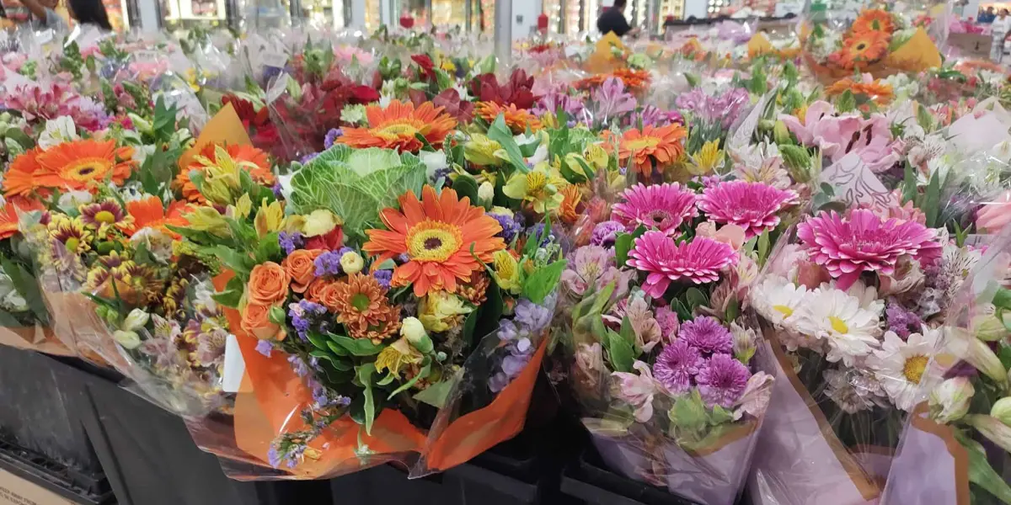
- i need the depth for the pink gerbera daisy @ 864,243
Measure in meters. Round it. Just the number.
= 0.61
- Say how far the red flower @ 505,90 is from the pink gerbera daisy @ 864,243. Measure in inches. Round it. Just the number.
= 23
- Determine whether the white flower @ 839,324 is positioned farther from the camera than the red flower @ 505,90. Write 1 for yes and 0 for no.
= 0
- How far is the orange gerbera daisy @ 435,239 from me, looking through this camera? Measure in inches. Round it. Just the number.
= 24
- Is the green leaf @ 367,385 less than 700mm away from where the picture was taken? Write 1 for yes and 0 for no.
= 1
